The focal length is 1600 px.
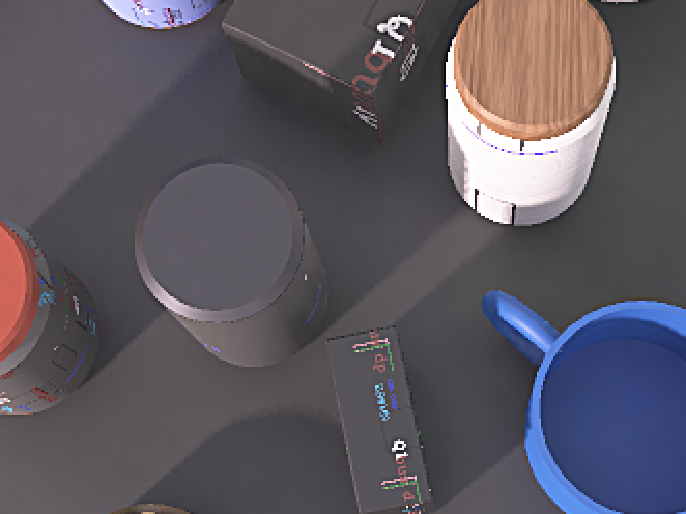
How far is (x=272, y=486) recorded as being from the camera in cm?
71.1

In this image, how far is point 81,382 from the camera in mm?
721

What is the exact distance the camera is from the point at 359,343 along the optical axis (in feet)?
2.093

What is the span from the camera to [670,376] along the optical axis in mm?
705

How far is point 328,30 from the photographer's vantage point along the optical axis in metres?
0.676

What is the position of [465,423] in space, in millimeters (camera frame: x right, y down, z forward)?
(54, 73, 711)

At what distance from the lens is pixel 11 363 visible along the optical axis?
63.2 cm

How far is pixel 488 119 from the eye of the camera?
1.944 feet

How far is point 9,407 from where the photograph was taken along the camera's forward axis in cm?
69.5

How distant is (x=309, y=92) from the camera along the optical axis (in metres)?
0.715
